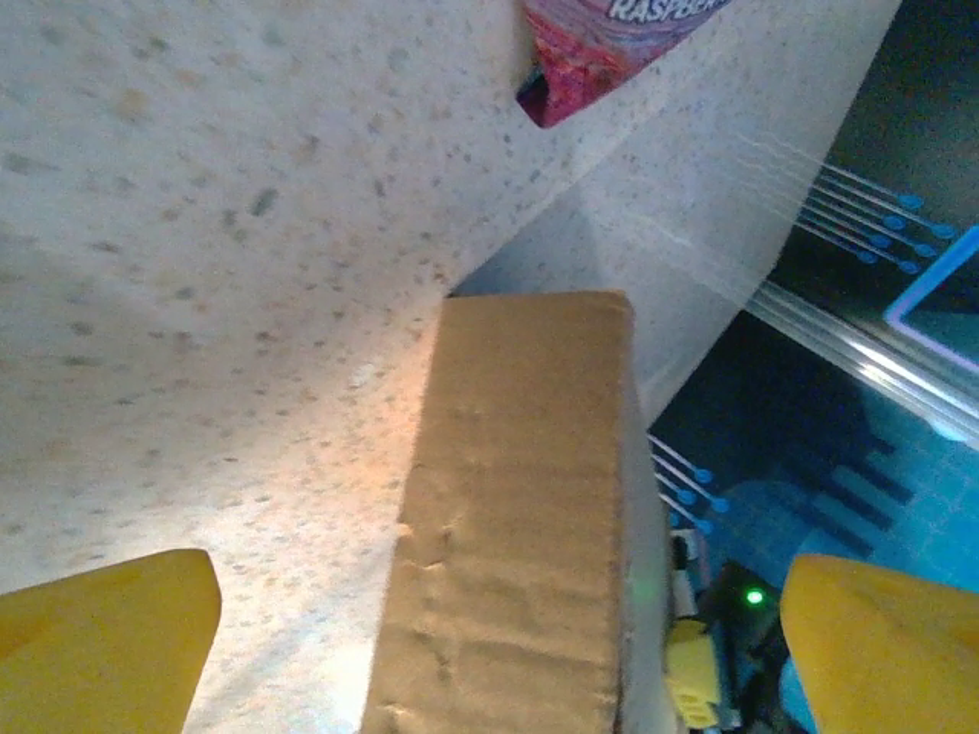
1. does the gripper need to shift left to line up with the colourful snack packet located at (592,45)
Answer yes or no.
No
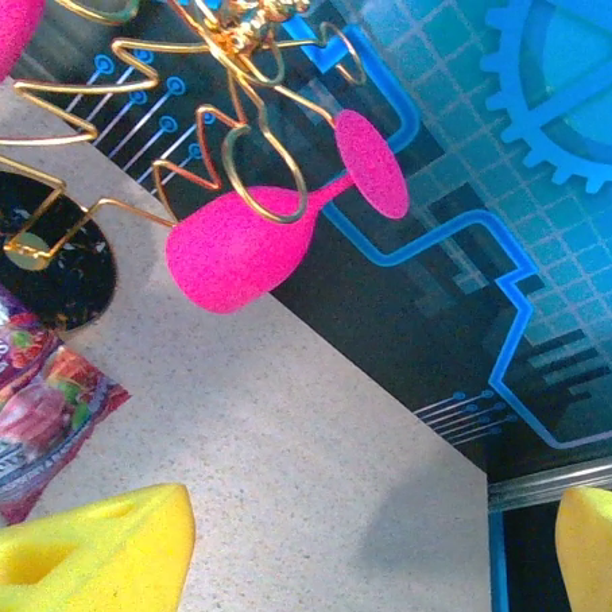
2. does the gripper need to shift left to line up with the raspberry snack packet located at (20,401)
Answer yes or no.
Yes
